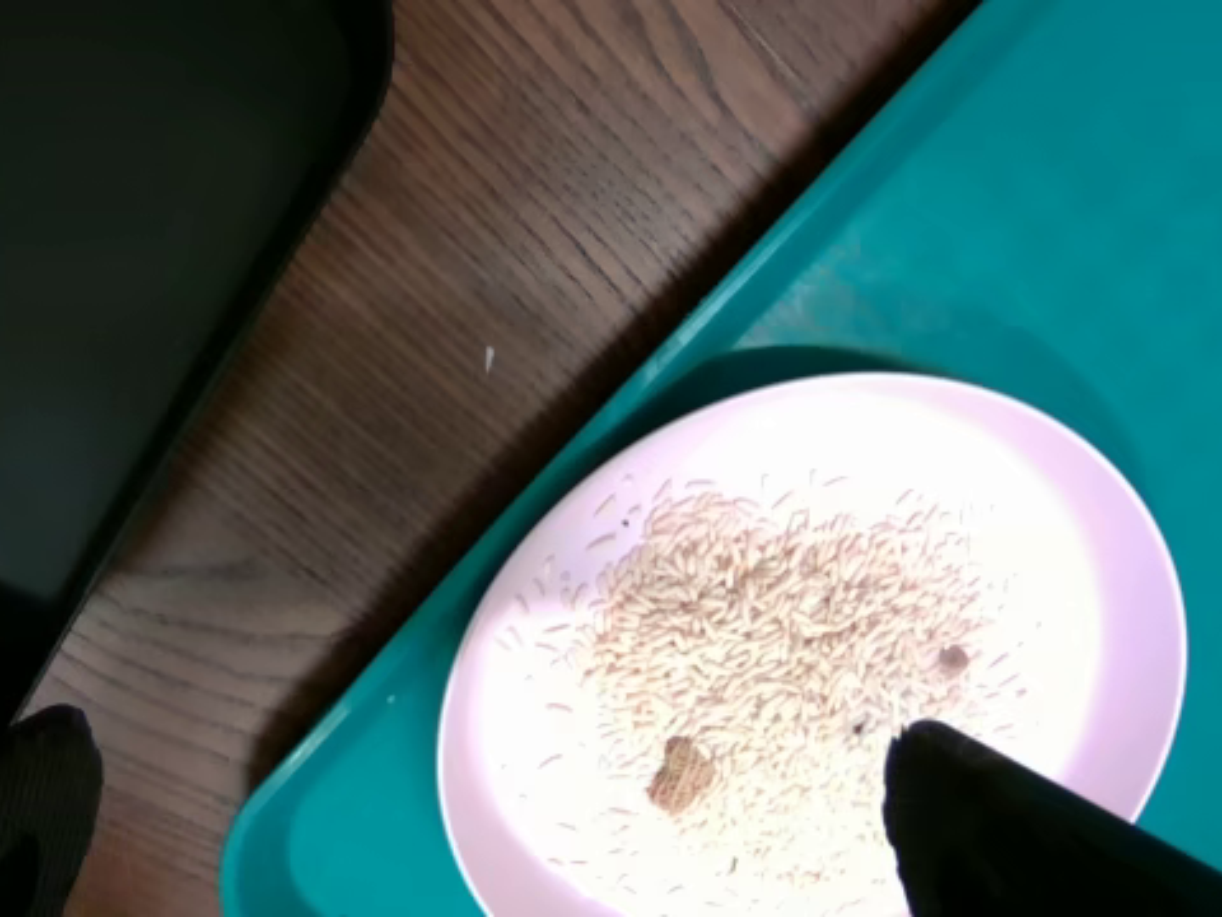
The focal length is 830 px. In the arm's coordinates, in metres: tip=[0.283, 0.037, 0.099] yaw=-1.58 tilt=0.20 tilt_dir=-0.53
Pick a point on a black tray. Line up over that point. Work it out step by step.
Black tray: pixel (3, 192)
Going straight down, the gripper lands at: (451, 475)
Error right in the picture ≈ -0.093 m
Error up in the picture ≈ 0.064 m
Picture right, in the arm's axes = (cos(yaw), sin(yaw)) = (cos(-1.58), sin(-1.58)) = (-0.009, -1.000)
Picture up, in the arm's axes = (-sin(yaw), cos(yaw)) = (1.000, -0.009)
Move = error right × picture right + error up × picture up = -0.093 × (-0.009, -1.000) + 0.064 × (1.000, -0.009) = (0.065, 0.092) m
New position = tip + move = (0.283, 0.037) + (0.065, 0.092) = (0.348, 0.129) m
Length of the move = √(0.065² + 0.092²) = 0.113 m
Lined up already (within 0.02 m)? 0.113 ≥ 0.02, so no
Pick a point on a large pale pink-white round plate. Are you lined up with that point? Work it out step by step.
Large pale pink-white round plate: pixel (887, 431)
Going straight down, the gripper lands at: (451, 475)
Error right in the picture ≈ 0.099 m
Error up in the picture ≈ 0.013 m
Picture right, in the arm's axes = (cos(yaw), sin(yaw)) = (cos(-1.58), sin(-1.58)) = (-0.009, -1.000)
Picture up, in the arm's axes = (-sin(yaw), cos(yaw)) = (1.000, -0.009)
Move = error right × picture right + error up × picture up = 0.099 × (-0.009, -1.000) + 0.013 × (1.000, -0.009) = (0.012, -0.099) m
New position = tip + move = (0.283, 0.037) + (0.012, -0.099) = (0.295, -0.062) m
Length of the move = √(0.012² + (-0.099)²) = 0.100 m
Lined up (within 0.02 m)? 0.100 ≥ 0.02, so no
